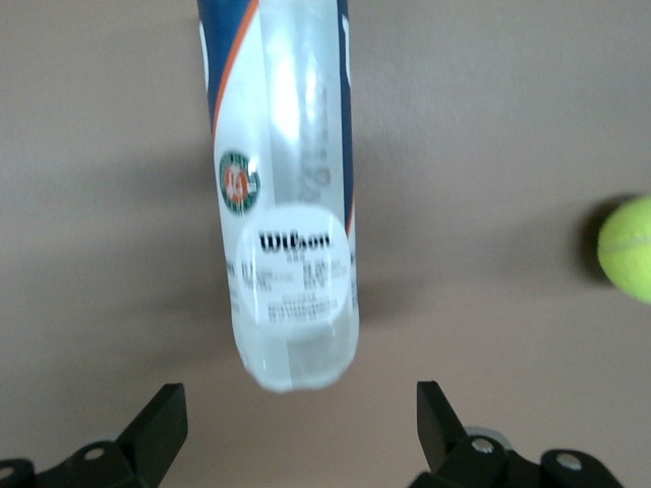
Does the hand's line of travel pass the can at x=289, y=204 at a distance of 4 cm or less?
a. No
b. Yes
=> a. No
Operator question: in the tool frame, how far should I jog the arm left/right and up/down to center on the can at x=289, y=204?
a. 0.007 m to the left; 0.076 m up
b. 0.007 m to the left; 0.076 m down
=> a. 0.007 m to the left; 0.076 m up
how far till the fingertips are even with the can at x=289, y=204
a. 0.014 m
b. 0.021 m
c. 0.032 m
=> c. 0.032 m
